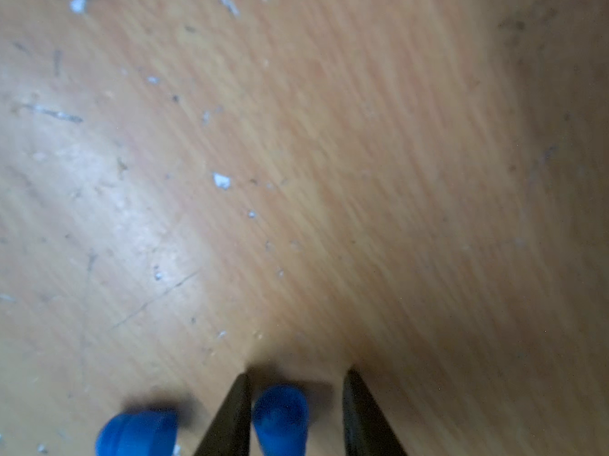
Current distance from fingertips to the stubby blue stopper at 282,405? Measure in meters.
0.008 m.

